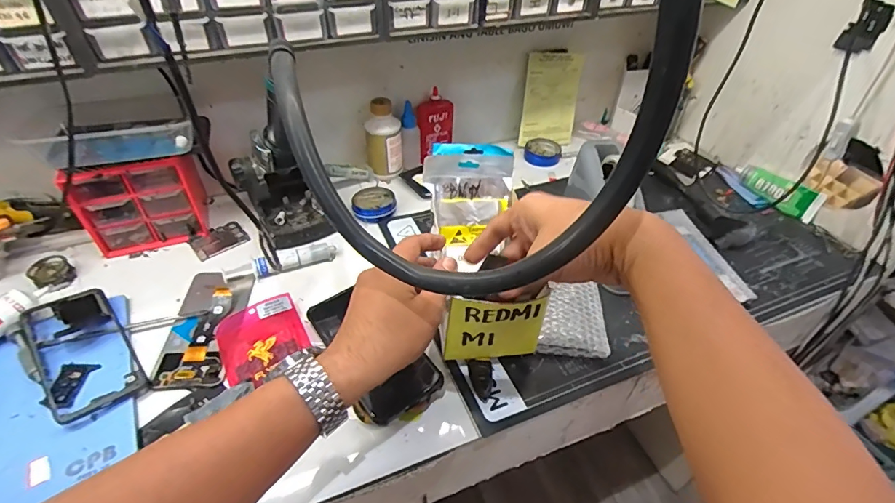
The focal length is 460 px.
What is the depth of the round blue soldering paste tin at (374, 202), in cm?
65.8
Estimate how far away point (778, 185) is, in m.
0.683
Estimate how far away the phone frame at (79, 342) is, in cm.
46.1
